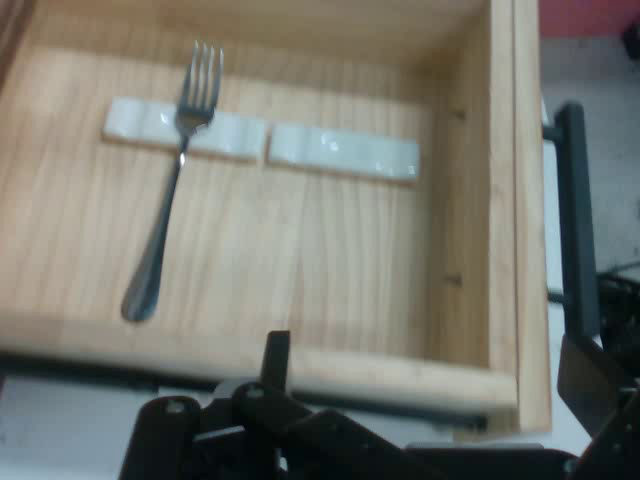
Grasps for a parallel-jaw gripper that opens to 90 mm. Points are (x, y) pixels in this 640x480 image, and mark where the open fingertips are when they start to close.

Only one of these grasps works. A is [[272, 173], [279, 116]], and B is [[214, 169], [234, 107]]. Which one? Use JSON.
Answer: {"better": "B", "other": "misses"}

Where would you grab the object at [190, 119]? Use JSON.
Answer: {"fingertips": [[153, 156], [166, 100]]}

